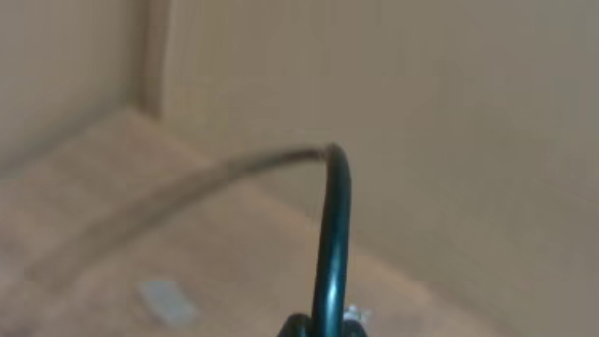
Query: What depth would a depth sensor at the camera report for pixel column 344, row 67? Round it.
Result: 56 cm
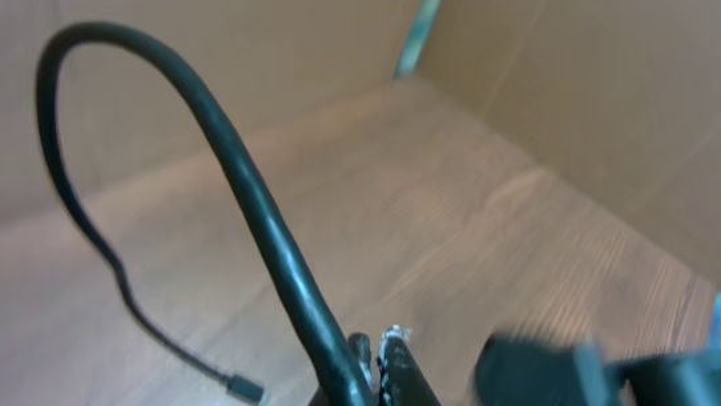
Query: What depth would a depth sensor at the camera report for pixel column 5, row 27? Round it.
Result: 43 cm
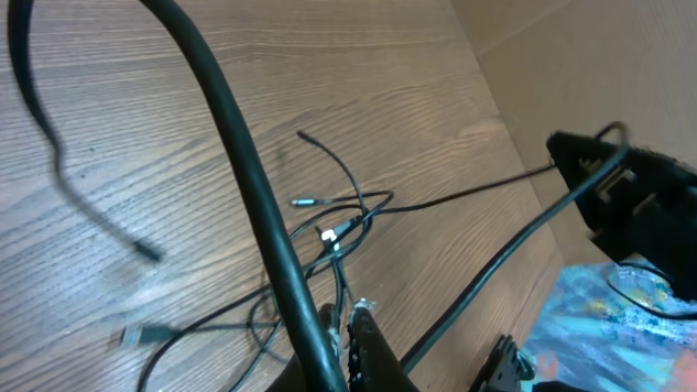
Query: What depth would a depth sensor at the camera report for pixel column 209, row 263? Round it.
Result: 36 cm
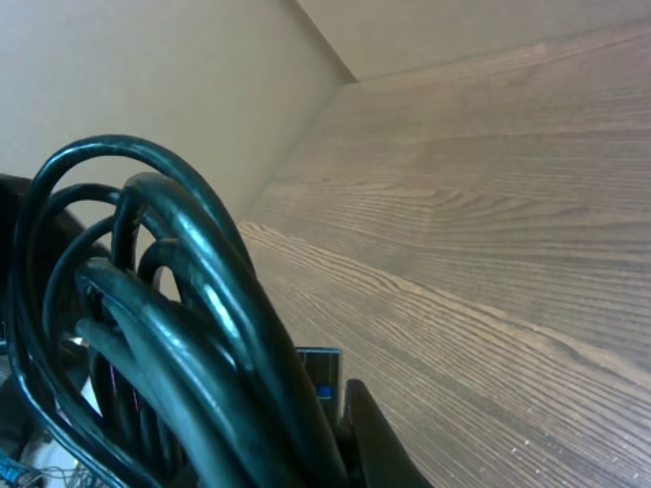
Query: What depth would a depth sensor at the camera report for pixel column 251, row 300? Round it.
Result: 7 cm
